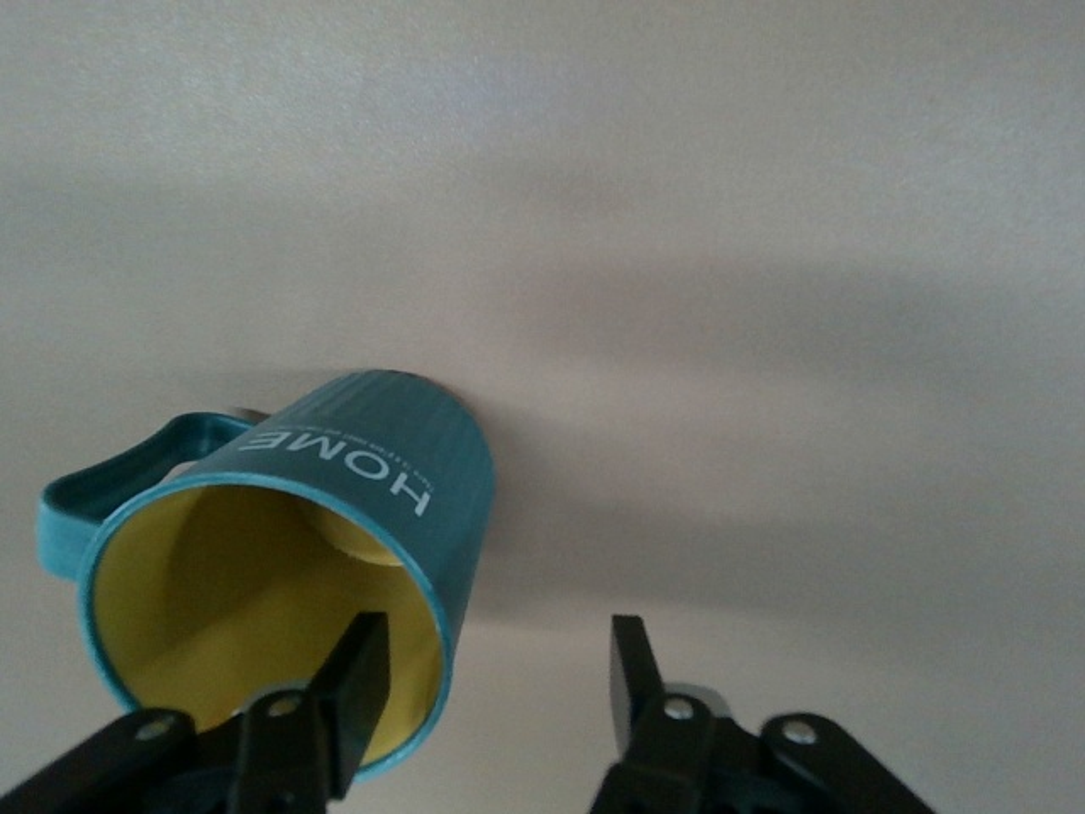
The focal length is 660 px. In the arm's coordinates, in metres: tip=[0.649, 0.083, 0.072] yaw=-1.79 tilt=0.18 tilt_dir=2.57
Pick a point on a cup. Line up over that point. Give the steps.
Cup: pixel (365, 467)
Going straight down, the gripper lands at: (525, 523)
Gap right in the image ≈ -0.029 m
Gap up in the image ≈ 0.051 m
Image right, in the arm's axes = (cos(yaw), sin(yaw)) = (cos(-1.79), sin(-1.79)) = (-0.217, -0.976)
Image up, in the arm's axes = (-sin(yaw), cos(yaw)) = (0.976, -0.217)
Move = gap right × image right + gap up × image up = -0.029 × (-0.217, -0.976) + 0.051 × (0.976, -0.217) = (0.056, 0.017) m
Goal = tip + move = (0.649, 0.083) + (0.056, 0.017) = (0.705, 0.100) m
Length of the move = √(0.056² + 0.017²) = 0.059 m
Lined up already (within 0.02 m)? 0.059 ≥ 0.02, so no
